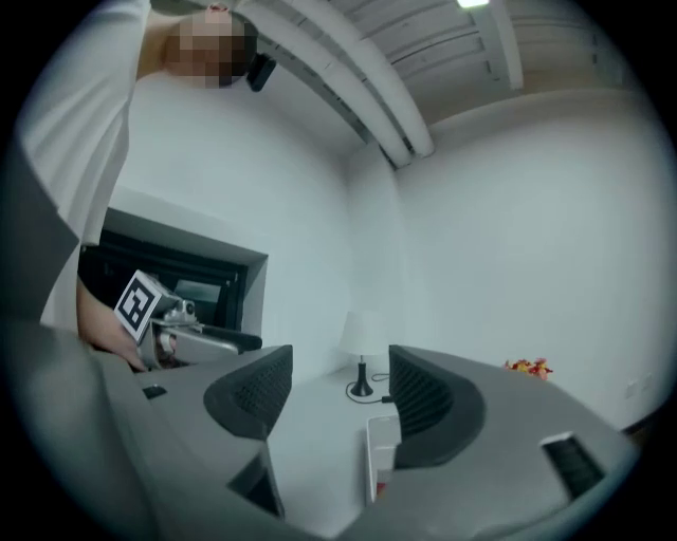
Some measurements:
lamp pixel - [361, 344]
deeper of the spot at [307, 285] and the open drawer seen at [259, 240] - no open drawer visible
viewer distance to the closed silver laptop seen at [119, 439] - not in frame
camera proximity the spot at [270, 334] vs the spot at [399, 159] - the spot at [270, 334]
